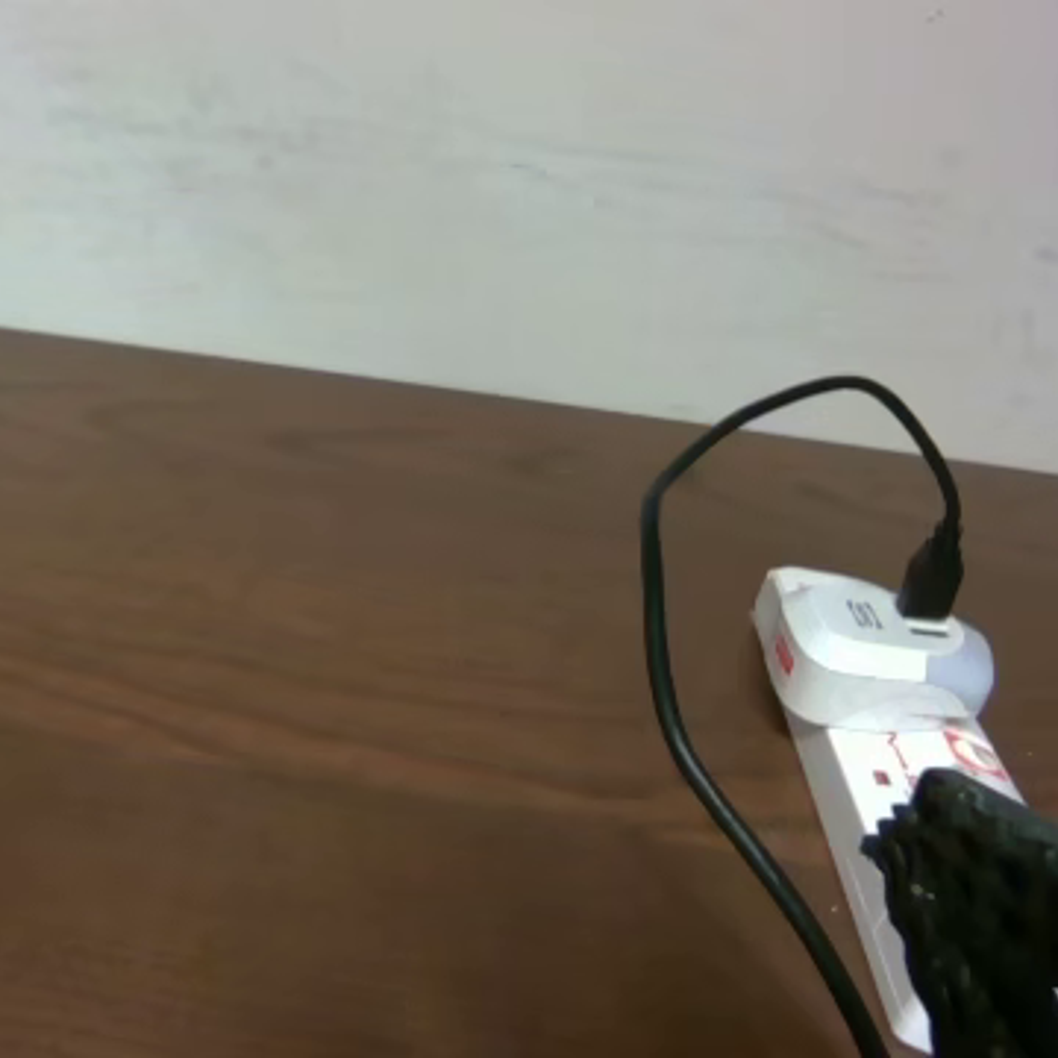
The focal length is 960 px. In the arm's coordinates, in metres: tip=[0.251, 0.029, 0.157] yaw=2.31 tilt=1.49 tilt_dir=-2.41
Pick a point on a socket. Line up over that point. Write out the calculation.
Socket: at (847, 777)
Going straight down, the gripper lands: below the picture
Gap right in the picture ≈ 0.159 m
Gap up in the picture ≈ 0.169 m
Picture right, in the arm's axes = (cos(yaw), sin(yaw)) = (cos(2.31), sin(2.31)) = (-0.674, 0.739)
Picture up, in the arm's axes = (-sin(yaw), cos(yaw)) = (-0.739, -0.674)
Move = gap right × picture right + gap up × picture up = 0.159 × (-0.674, 0.739) + 0.169 × (-0.739, -0.674) = (-0.232, 0.004) m
Goal = tip + move = (0.251, 0.029) + (-0.232, 0.004) = (0.019, 0.033) m
Distance to move = √((-0.232)² + 0.004²) = 0.232 m
Lined up to begin with (within 0.02 m)? 0.232 ≥ 0.02, so no
